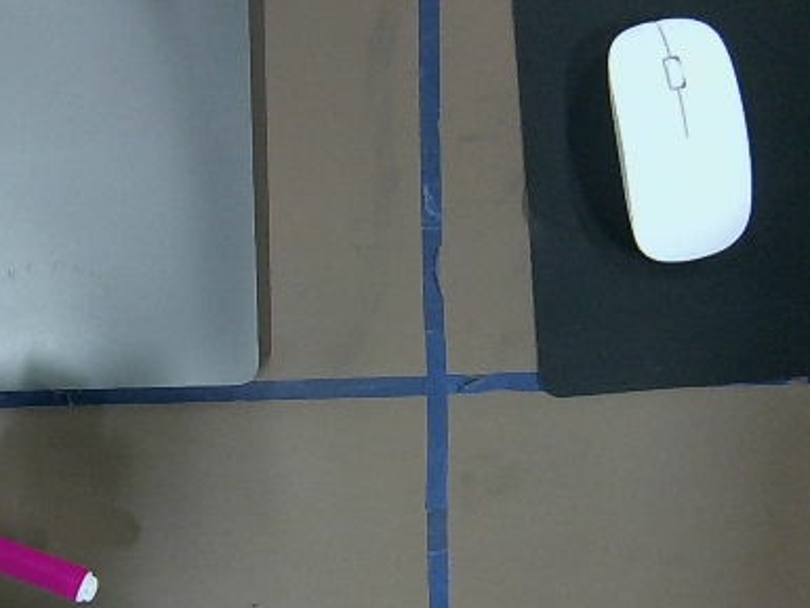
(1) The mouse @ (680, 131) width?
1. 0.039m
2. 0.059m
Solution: 2
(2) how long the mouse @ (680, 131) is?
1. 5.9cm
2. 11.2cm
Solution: 2
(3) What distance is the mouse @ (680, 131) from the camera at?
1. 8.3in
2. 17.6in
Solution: 2
